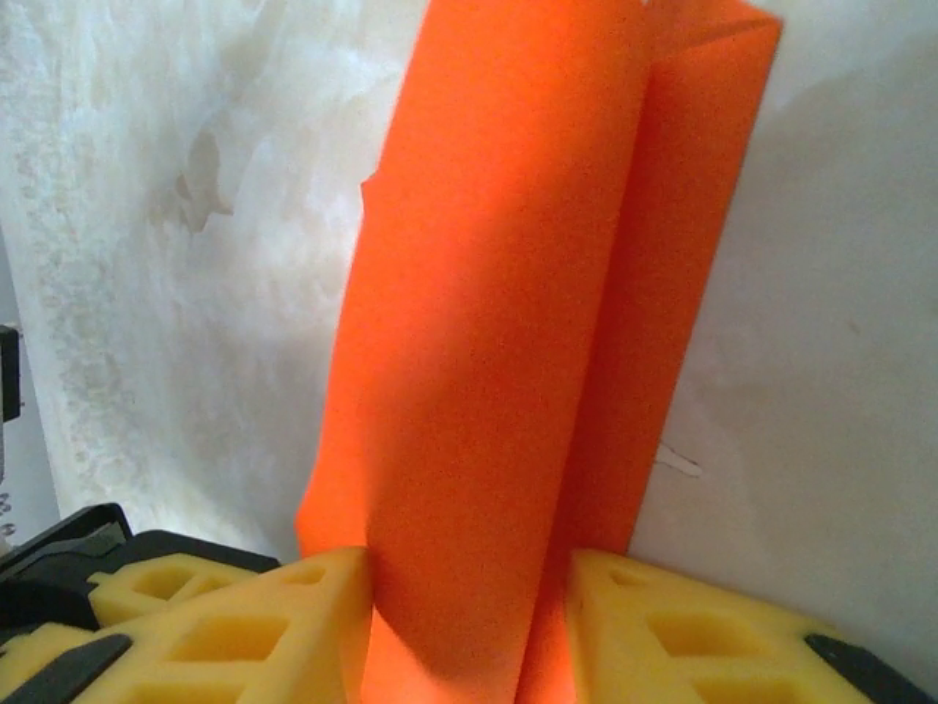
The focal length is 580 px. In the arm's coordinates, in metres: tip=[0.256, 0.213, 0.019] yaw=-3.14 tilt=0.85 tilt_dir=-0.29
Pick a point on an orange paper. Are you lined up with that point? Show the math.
Orange paper: pixel (506, 373)
Where the gripper would land if lowered straight down: (473, 576)
Offset right in the image ≈ 0.004 m
Offset up in the image ≈ 0.034 m
Image right, in the arm's axes = (cos(yaw), sin(yaw)) = (cos(-3.14), sin(-3.14)) = (-1.000, -0.002)
Image up, in the arm's axes = (-sin(yaw), cos(yaw)) = (0.002, -1.000)
Move = offset right · image right + offset up · image up = 0.004 · (-1.000, -0.002) + 0.034 · (0.002, -1.000) = (-0.004, -0.034) m
Target = tip + move = (0.256, 0.213) + (-0.004, -0.034) = (0.252, 0.179) m
Distance to move = √((-0.004)² + (-0.034)²) = 0.034 m
Lined up (within 0.02 m)? 0.034 ≥ 0.02, so no
